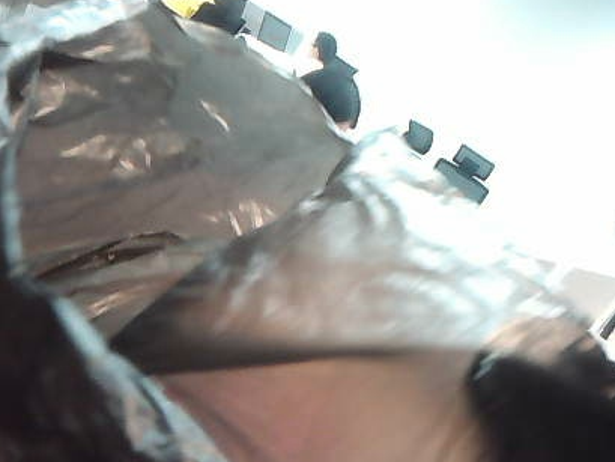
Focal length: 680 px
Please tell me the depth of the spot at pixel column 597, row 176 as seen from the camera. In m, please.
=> 4.90 metres
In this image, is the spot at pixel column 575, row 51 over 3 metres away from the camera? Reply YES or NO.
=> YES
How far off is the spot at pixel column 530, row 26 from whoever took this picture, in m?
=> 5.13 metres
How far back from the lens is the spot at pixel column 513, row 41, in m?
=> 5.17 metres
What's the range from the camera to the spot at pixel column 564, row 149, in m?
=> 5.00 metres
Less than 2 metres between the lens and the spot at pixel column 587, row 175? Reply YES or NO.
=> NO
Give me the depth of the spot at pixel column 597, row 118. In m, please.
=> 4.94 metres
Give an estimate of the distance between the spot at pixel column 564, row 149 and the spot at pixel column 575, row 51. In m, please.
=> 0.72 metres
